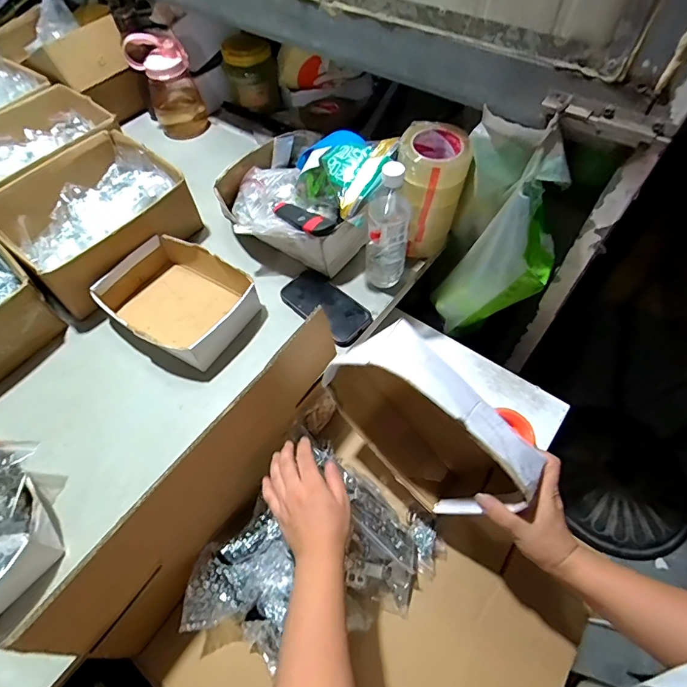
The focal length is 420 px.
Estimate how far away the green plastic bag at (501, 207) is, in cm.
69.2
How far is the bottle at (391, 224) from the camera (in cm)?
67.6
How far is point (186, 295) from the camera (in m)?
0.700
